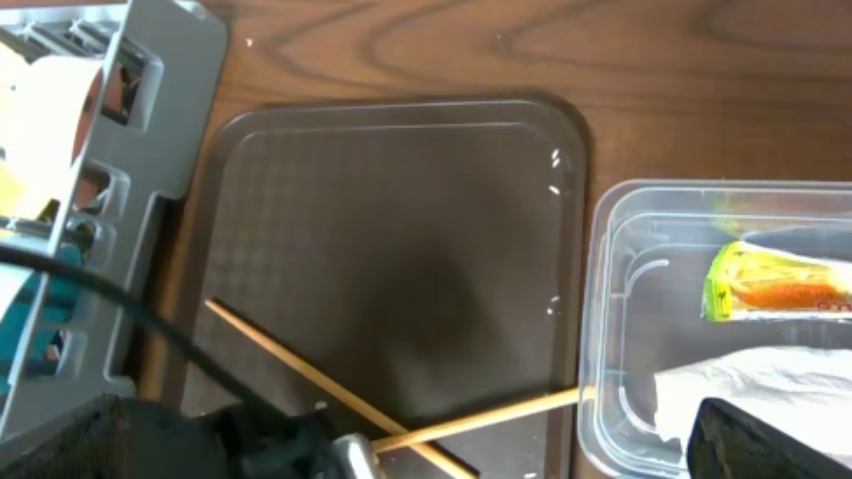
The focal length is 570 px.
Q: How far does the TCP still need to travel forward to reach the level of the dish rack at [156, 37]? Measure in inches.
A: 14.9 in
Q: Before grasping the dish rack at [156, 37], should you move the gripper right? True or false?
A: False
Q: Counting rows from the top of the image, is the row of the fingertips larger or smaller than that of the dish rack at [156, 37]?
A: Larger
